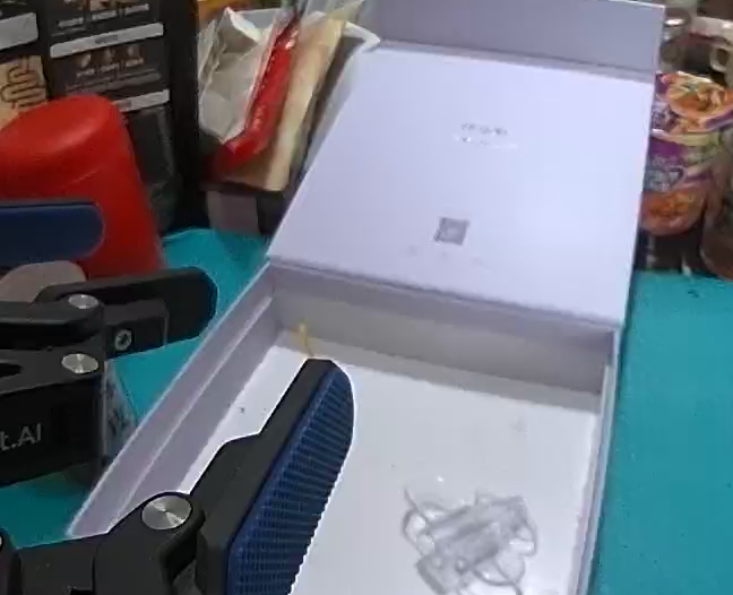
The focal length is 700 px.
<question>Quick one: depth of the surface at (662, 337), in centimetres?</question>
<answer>42.8</answer>
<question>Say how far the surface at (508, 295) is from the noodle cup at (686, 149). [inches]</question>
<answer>8.5</answer>
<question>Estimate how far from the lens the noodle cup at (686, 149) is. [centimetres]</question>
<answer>48.3</answer>
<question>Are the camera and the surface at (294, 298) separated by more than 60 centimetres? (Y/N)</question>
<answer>N</answer>
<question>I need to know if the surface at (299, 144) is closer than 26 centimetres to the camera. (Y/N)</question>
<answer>N</answer>
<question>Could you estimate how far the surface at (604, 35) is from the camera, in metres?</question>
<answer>0.460</answer>
